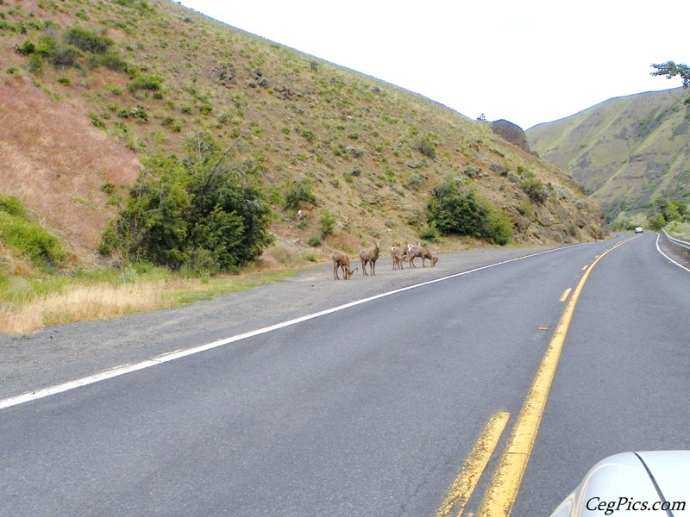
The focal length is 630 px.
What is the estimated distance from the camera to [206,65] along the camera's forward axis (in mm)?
51219

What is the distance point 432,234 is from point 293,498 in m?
40.4

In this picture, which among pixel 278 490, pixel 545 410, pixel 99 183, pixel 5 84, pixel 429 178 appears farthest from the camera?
pixel 429 178

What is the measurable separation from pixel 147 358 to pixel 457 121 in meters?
75.3

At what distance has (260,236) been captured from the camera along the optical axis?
2456 cm

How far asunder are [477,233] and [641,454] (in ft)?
153

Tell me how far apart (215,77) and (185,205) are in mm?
30254

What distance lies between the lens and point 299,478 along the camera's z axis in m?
4.40

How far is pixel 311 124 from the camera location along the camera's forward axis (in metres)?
49.0

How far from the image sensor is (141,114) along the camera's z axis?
37.9 meters

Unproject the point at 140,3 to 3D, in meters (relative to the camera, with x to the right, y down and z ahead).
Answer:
(-18.47, -22.98, 56.75)

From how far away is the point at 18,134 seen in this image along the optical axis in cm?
2741

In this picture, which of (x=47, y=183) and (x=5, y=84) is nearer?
(x=47, y=183)

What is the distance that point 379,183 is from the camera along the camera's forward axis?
46.3 meters

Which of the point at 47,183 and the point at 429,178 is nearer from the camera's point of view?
the point at 47,183

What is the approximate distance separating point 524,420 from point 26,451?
4.17 metres

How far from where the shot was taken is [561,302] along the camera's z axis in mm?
14008

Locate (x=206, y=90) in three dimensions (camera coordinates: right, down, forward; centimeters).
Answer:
(-1010, -1224, 4594)

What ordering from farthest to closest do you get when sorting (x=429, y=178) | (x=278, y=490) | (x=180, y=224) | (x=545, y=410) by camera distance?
(x=429, y=178) → (x=180, y=224) → (x=545, y=410) → (x=278, y=490)

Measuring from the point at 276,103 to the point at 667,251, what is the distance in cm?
3021

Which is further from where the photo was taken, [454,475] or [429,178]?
[429,178]

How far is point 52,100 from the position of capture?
3325cm

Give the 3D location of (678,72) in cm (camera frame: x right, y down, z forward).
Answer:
(1324, -738, 2500)
